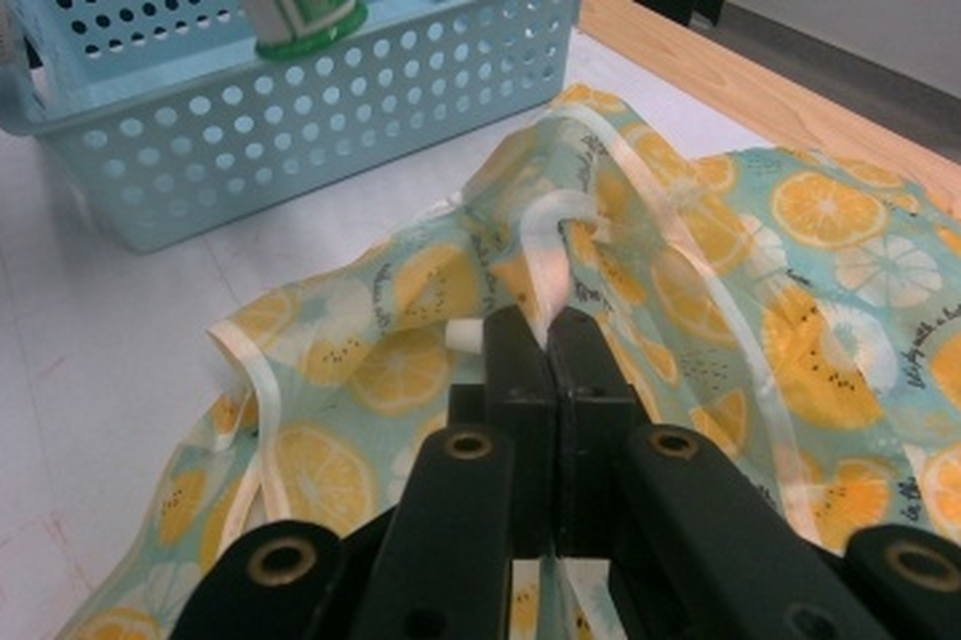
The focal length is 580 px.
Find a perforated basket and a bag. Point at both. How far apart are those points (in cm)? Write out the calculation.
Perforated basket: at (318, 132), depth ≈ 29.9 cm
Bag: at (879, 281), depth ≈ 25.6 cm
Difference in the image plane ≈ 27.3 cm
Depth difference = 29.9 - 25.6 = 4.3 cm
Total distance = √(difference in the image plane² + depth difference²) = √(27.3² + 4.3²) = 27.6 cm
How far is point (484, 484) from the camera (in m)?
0.064
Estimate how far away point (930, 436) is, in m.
0.216
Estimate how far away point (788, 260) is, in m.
0.272
